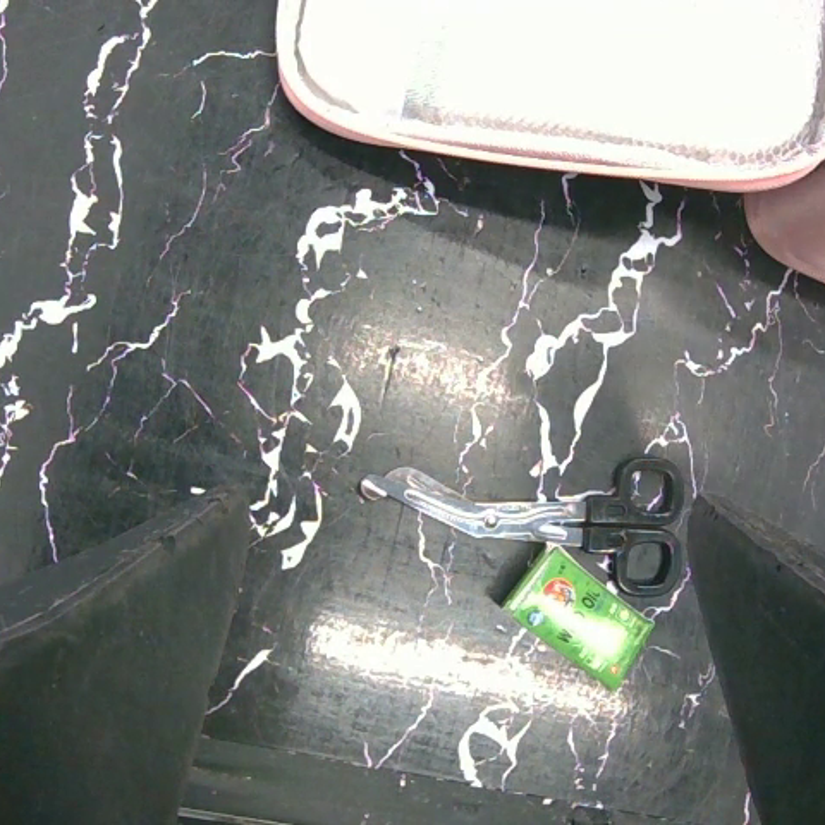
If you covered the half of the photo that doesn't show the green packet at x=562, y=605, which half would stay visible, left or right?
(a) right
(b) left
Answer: a
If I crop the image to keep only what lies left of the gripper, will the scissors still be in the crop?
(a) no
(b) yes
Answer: a
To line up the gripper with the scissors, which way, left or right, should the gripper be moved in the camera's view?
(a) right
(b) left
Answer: a
